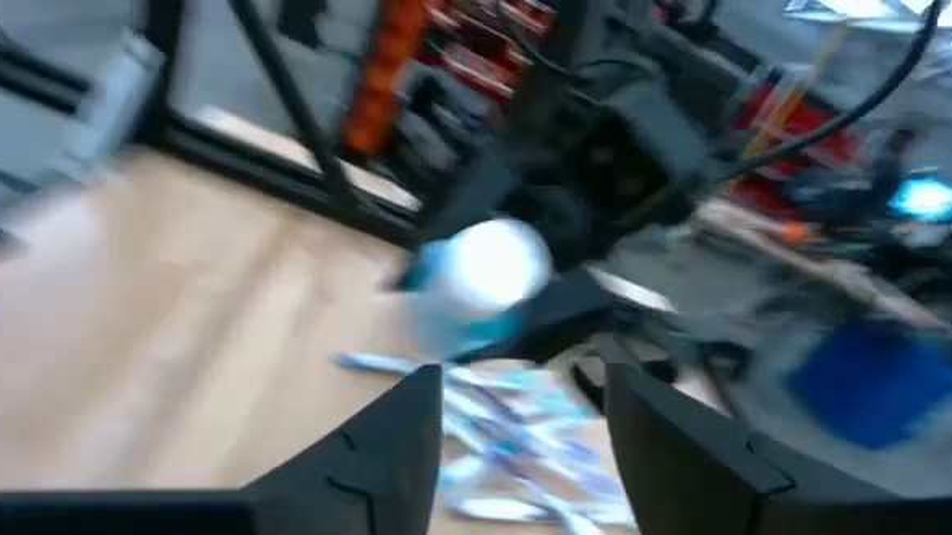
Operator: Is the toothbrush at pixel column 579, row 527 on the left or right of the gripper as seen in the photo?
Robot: right
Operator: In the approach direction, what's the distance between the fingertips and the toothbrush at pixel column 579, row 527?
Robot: 7.6 in
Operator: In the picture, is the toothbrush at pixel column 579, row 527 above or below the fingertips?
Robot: below
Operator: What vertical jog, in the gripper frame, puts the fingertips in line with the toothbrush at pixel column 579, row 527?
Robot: 9.1 in down
